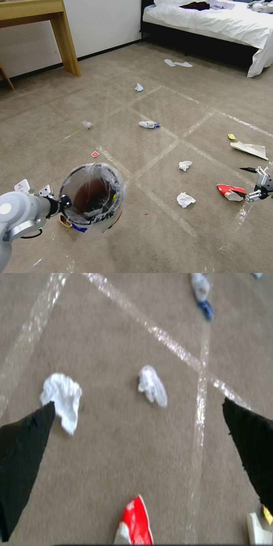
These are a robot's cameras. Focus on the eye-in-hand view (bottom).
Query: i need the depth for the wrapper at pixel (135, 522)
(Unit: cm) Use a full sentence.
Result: The estimated depth of the wrapper at pixel (135, 522) from the camera is 45.1 centimeters.
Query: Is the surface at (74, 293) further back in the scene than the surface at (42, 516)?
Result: yes
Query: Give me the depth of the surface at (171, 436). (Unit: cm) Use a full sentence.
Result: The z-distance from the camera to the surface at (171, 436) is 61.7 centimeters.
